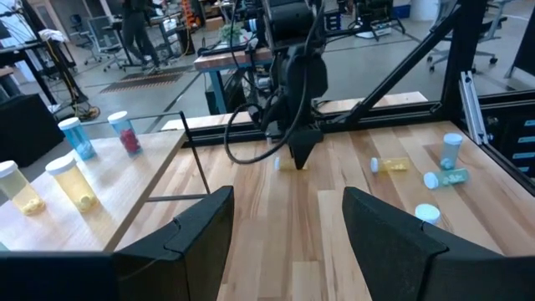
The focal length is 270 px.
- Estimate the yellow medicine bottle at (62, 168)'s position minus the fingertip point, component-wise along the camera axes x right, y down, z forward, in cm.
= [-22.2, -0.3, 16.5]
